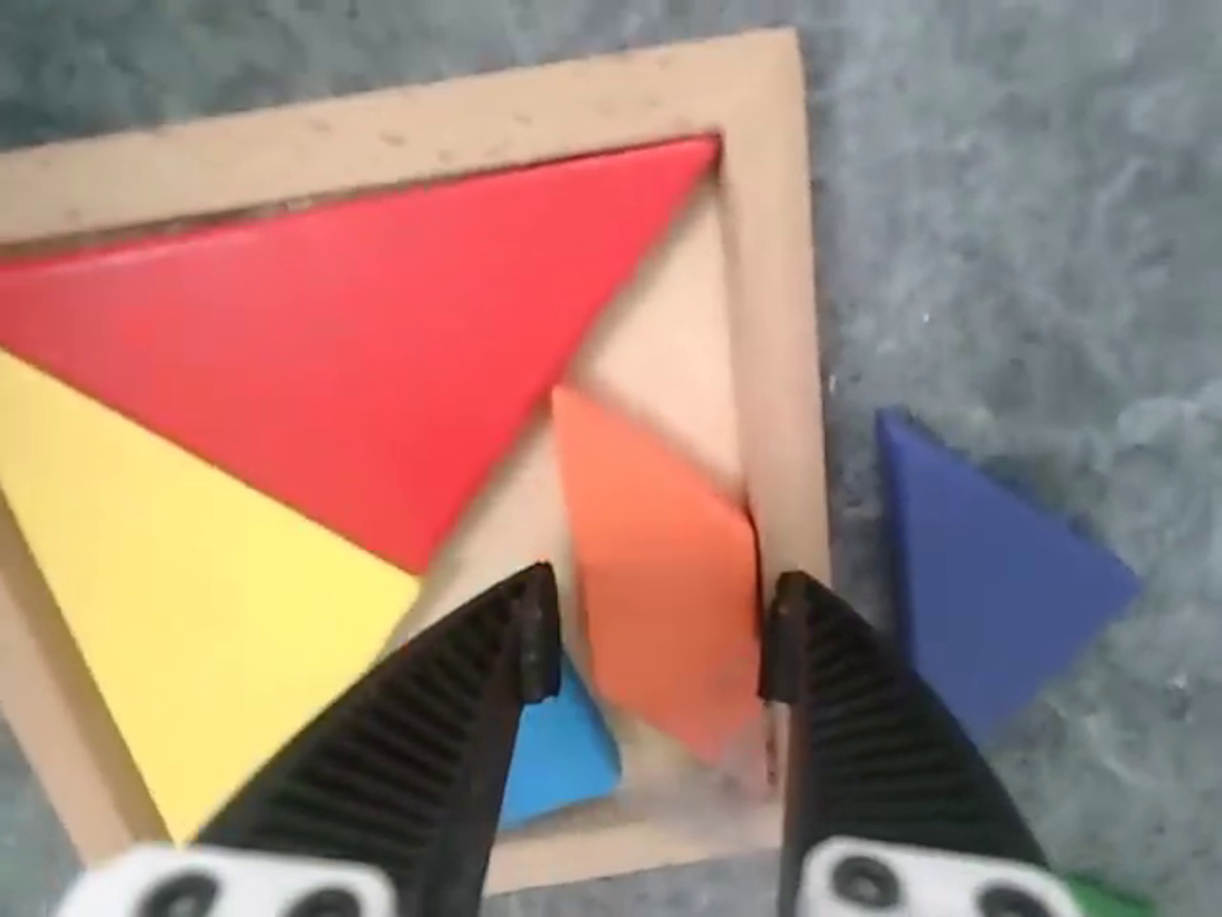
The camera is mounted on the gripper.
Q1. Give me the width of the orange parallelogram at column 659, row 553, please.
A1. Around 2.8 centimetres, I'd say.

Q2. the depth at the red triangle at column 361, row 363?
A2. Roughly 11.9 centimetres from the viewpoint.

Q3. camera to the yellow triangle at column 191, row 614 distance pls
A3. 13.5 centimetres from the camera.

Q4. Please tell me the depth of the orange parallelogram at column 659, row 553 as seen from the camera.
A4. Approximately 13.2 centimetres.

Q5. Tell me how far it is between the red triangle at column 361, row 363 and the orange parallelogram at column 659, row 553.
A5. Best guess: 5.2 centimetres.

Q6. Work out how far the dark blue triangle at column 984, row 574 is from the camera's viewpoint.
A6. Its depth is about 13.1 centimetres.

